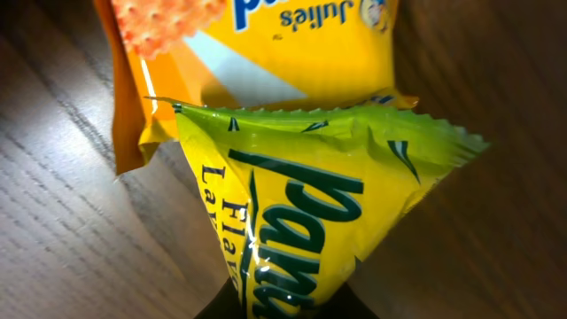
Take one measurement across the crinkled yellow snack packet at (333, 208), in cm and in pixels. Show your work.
True span ≈ 3.6 cm
Edges: (329, 111), (338, 288)
Span in the image = sqrt((338 - 329)^2 + (288 - 111)^2) = 177 px
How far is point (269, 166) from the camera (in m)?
0.053
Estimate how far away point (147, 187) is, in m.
0.091
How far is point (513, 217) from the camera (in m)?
0.096
